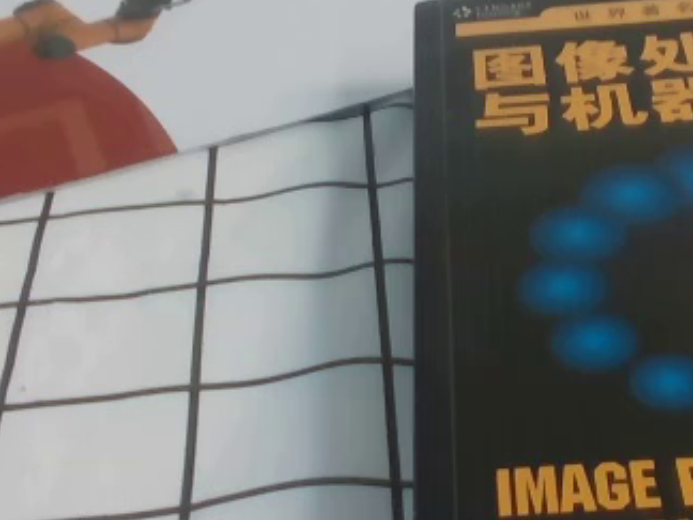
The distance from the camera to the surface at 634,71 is 35.6 cm.
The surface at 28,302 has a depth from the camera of 35.8 cm.
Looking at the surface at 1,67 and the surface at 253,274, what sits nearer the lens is the surface at 253,274.
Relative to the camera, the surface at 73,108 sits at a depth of 43.5 cm.
